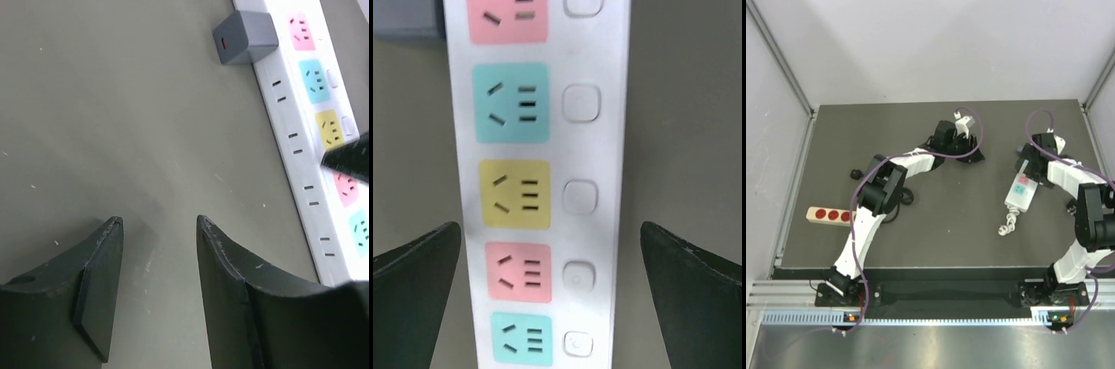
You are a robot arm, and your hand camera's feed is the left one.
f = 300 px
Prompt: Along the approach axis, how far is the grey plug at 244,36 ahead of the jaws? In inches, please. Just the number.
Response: 4.9

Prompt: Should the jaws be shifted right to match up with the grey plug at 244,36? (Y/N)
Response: Y.

